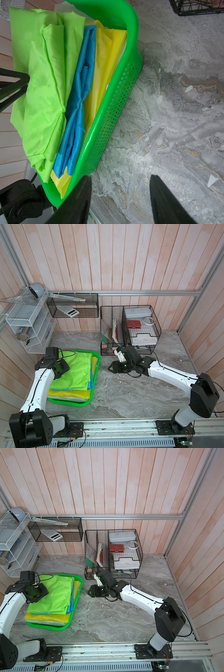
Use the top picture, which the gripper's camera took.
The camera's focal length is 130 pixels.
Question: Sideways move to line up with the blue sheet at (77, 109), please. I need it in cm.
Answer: left by 7.2 cm

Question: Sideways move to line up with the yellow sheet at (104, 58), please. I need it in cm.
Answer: left by 3.1 cm

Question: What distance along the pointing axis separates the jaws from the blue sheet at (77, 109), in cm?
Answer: roughly 11.0 cm

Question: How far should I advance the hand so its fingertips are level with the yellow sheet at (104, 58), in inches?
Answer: roughly 5.7 in

